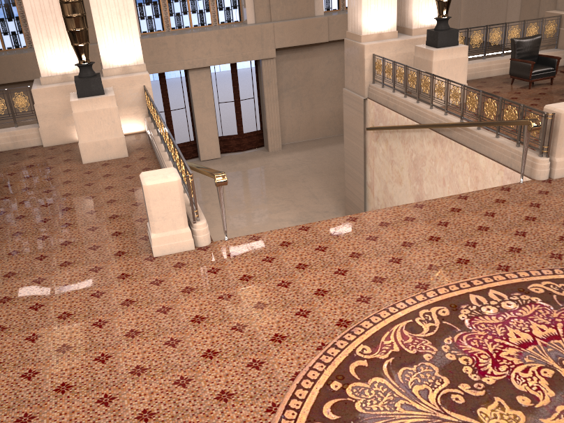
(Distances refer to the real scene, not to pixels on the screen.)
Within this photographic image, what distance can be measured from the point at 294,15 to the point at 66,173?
10817mm

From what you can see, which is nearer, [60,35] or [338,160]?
[60,35]

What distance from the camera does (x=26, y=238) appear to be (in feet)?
23.3

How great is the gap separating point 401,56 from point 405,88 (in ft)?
4.92

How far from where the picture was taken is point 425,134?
394 inches

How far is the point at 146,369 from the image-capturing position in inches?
183

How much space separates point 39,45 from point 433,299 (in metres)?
8.02

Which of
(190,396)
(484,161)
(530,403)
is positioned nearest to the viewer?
(530,403)

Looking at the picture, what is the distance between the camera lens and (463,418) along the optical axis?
13.0ft

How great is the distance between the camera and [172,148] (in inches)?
304

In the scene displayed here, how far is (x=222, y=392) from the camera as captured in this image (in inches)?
171

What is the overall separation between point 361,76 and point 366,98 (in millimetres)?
434

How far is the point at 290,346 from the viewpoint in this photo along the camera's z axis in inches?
189

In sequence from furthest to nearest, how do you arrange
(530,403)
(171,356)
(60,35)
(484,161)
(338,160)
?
(338,160), (60,35), (484,161), (171,356), (530,403)

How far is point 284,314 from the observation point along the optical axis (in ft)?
17.2

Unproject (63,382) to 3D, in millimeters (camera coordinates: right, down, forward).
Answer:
(-1672, 1305, 4580)

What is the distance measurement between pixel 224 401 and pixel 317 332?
106 cm

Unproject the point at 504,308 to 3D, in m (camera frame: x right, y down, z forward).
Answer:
(1.86, 0.81, 5.13)

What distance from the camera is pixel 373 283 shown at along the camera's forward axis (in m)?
5.62

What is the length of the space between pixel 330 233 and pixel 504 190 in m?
2.28

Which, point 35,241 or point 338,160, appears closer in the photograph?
point 35,241

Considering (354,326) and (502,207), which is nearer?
(354,326)

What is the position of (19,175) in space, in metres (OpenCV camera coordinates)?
(-3.94, -0.54, 9.25)
